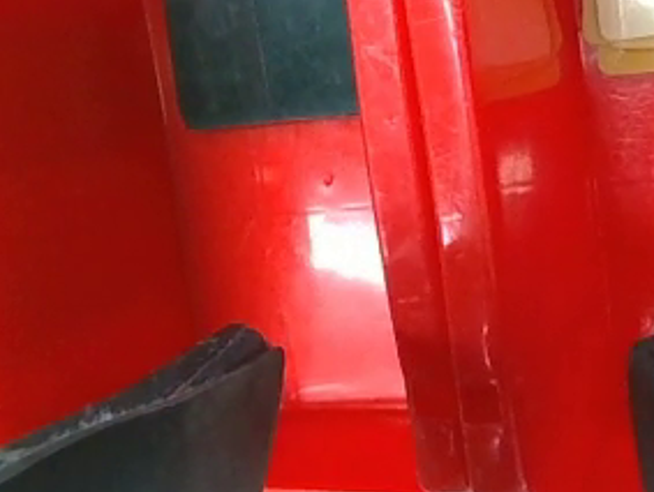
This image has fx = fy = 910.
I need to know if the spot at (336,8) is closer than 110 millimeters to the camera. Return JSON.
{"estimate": false}

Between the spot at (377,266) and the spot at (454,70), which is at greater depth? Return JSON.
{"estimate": "spot at (377,266)"}

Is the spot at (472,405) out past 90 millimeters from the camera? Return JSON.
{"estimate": true}

